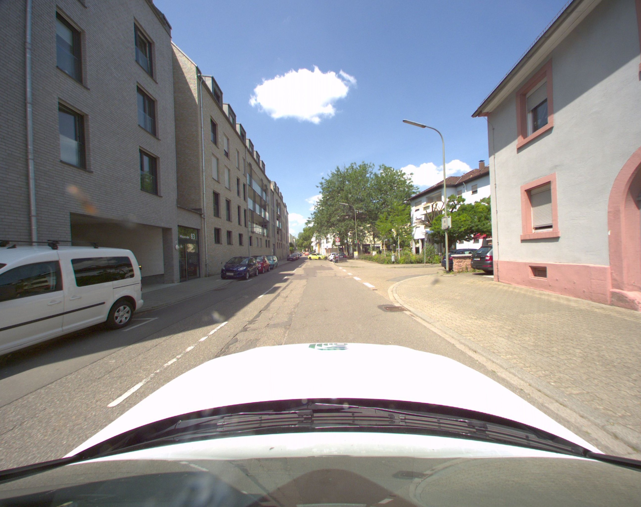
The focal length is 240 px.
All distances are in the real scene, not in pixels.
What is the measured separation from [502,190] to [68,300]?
1252 cm

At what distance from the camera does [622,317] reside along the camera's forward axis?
444 centimetres

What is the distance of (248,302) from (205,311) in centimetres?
125

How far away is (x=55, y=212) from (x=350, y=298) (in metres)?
9.39

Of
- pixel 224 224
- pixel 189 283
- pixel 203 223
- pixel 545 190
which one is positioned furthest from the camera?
pixel 224 224

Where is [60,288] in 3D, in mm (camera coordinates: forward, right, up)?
(4259, -4689, -636)

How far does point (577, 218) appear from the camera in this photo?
6017 millimetres

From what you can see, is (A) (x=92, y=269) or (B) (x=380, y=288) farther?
(B) (x=380, y=288)

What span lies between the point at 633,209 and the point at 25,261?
11.4 m

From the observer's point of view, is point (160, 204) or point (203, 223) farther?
point (203, 223)

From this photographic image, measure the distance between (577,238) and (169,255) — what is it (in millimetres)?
16482

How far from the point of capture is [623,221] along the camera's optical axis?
16.6ft

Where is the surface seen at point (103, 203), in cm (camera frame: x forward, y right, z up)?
(893, -825, 179)

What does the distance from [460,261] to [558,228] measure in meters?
7.28

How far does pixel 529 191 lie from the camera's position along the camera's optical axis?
7722mm

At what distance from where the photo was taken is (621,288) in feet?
16.7

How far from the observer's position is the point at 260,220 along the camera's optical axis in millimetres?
38836

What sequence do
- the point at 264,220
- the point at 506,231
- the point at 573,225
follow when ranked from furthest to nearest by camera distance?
1. the point at 264,220
2. the point at 506,231
3. the point at 573,225

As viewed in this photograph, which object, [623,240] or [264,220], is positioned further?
[264,220]

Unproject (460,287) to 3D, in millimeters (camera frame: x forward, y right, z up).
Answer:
(8647, 4901, -1266)

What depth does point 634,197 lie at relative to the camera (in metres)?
4.97

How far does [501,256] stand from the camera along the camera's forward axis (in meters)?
9.12

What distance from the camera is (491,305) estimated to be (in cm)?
589
